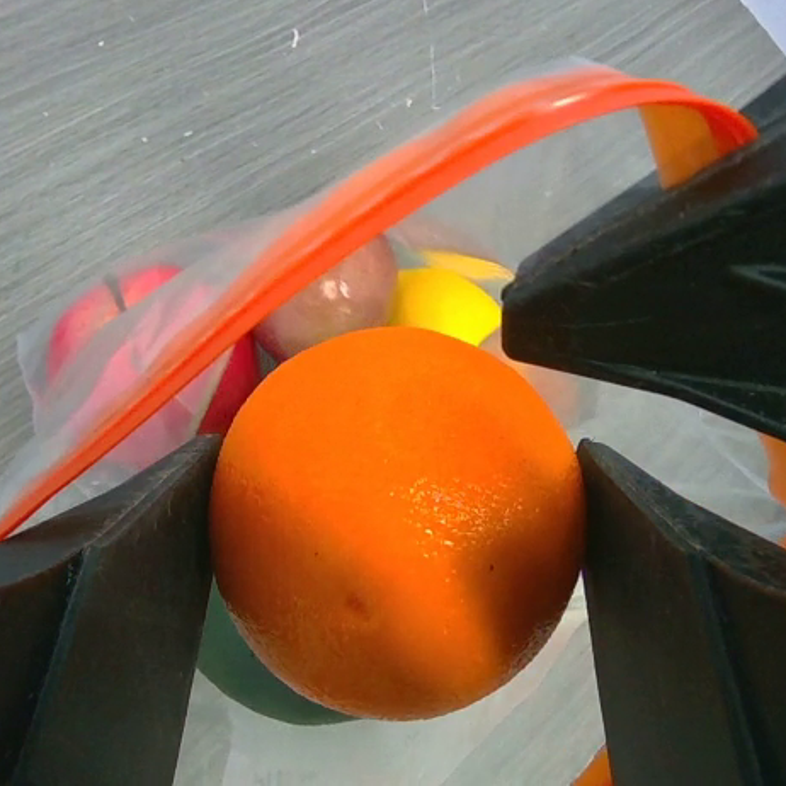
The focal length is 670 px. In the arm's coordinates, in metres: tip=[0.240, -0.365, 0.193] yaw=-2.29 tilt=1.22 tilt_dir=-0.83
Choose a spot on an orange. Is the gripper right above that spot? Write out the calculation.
Orange: at (397, 504)
Going straight down, the gripper lands at: (393, 456)
Gap right in the picture ≈ -0.010 m
Gap up in the picture ≈ -0.016 m
Picture right, in the arm's axes = (cos(yaw), sin(yaw)) = (cos(-2.29), sin(-2.29)) = (-0.659, -0.752)
Picture up, in the arm's axes = (-sin(yaw), cos(yaw)) = (0.752, -0.659)
Move = gap right × picture right + gap up × picture up = -0.010 × (-0.659, -0.752) + (-0.016) × (0.752, -0.659) = (-0.005, 0.018) m
Target = tip + move = (0.240, -0.365) + (-0.005, 0.018) = (0.235, -0.347) m
Length of the move = √((-0.005)² + 0.018²) = 0.019 m
Lined up (within 0.02 m)? 0.019 < 0.02, so yes
